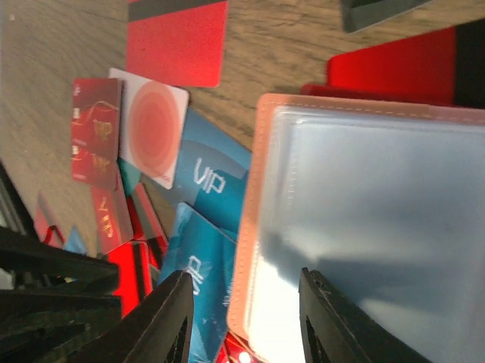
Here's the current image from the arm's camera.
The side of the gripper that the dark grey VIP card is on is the right.
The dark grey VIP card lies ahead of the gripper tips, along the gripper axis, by 3.4 cm.
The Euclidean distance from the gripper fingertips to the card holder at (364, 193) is 4.8 cm.
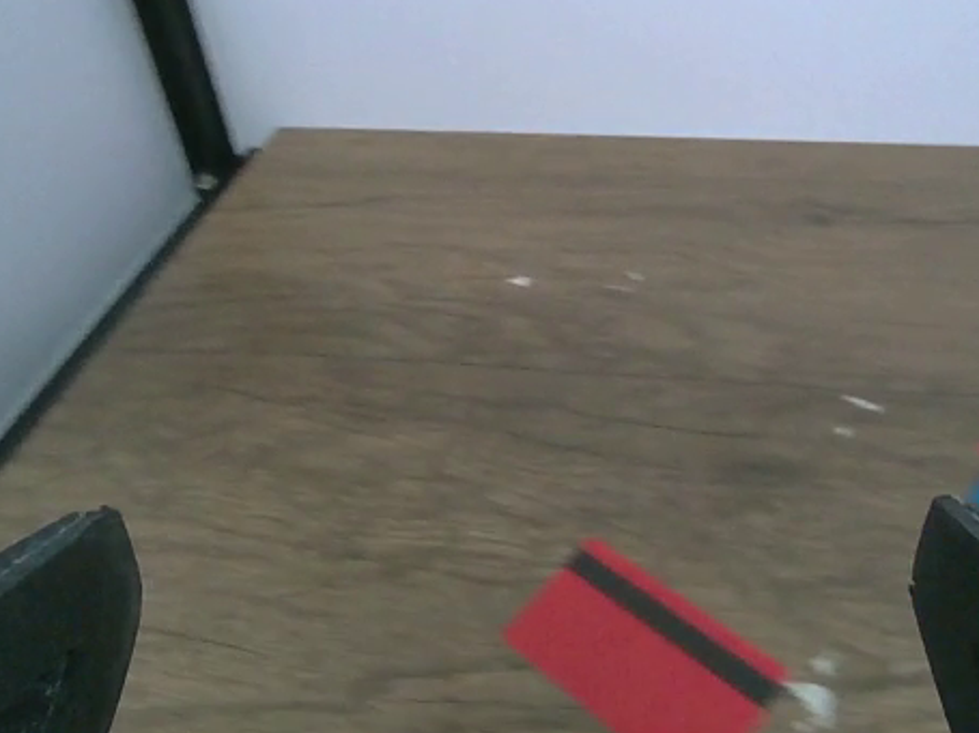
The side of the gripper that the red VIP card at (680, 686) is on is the right.
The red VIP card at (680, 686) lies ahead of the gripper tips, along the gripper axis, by 12.4 cm.
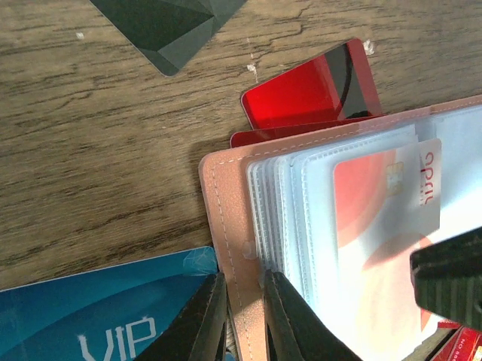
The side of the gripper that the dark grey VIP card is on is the left.
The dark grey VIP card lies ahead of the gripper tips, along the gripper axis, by 2.1 cm.
